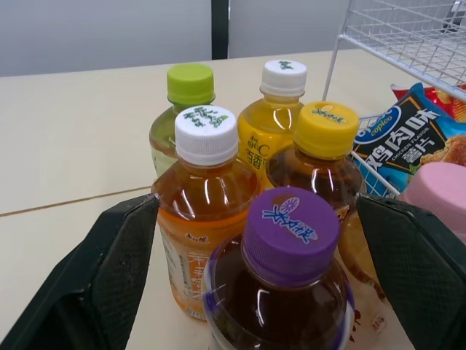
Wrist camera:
[INFO] the purple cap seen at column 290, row 238 est. width: 2.7 cm
[INFO] nearer to lens (the green-capped bottle seen at column 190, row 80 / the purple cap seen at column 290, row 238): The purple cap
